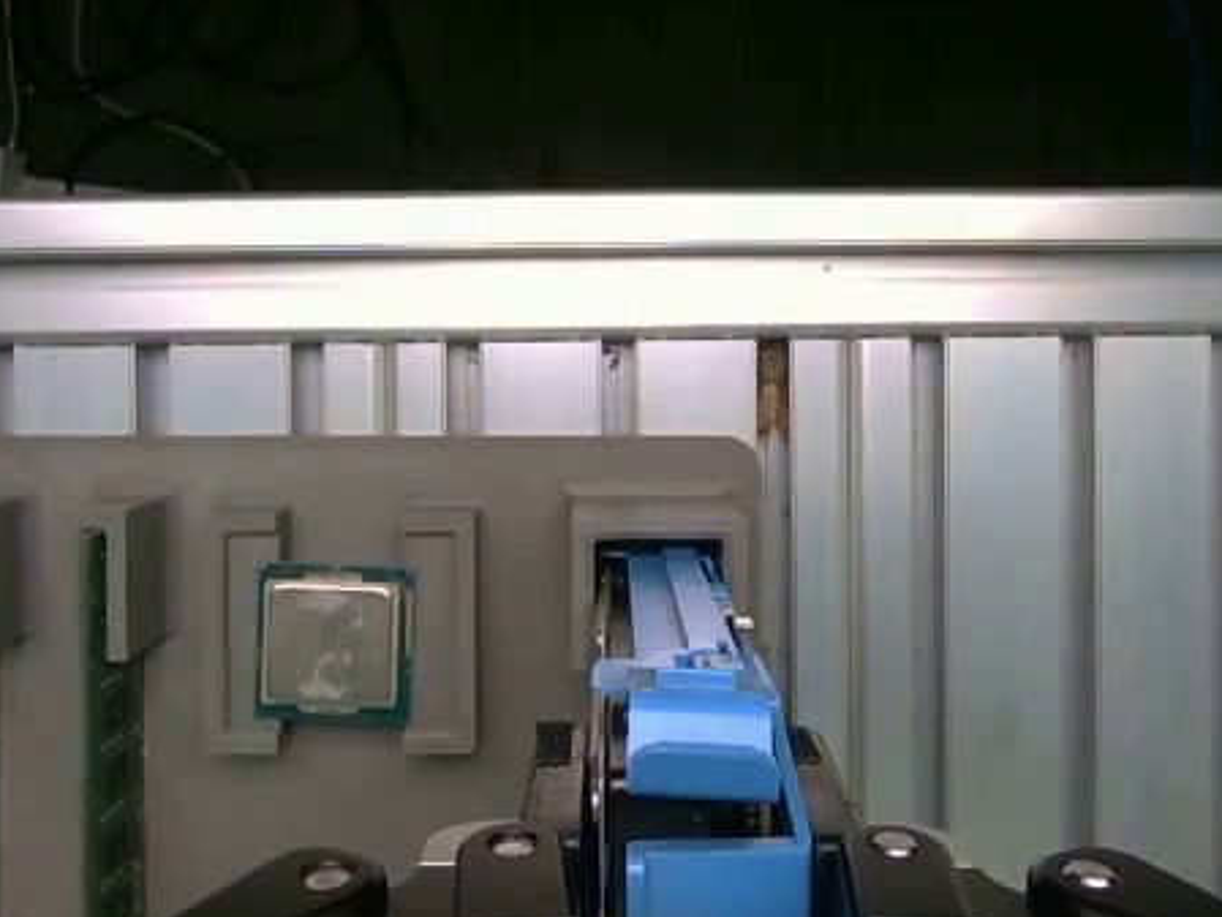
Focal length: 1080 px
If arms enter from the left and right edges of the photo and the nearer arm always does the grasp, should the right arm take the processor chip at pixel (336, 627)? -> no
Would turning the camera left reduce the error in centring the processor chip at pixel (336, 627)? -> yes
